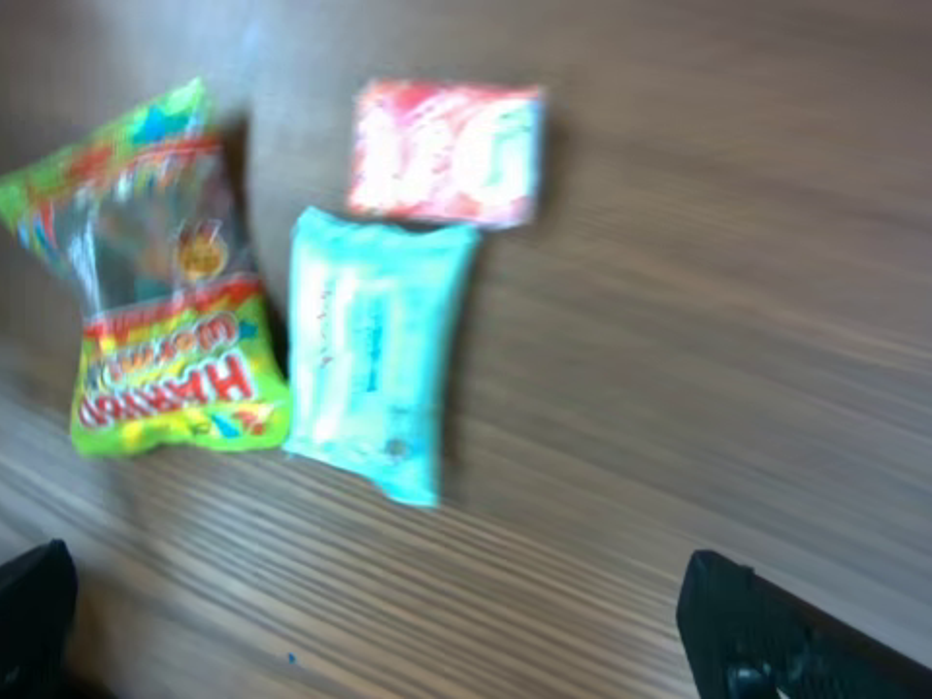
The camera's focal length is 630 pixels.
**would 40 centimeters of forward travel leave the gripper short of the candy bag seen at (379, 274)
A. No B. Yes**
A

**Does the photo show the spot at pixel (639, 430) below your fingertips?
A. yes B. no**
B

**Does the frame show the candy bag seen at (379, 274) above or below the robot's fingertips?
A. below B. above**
B

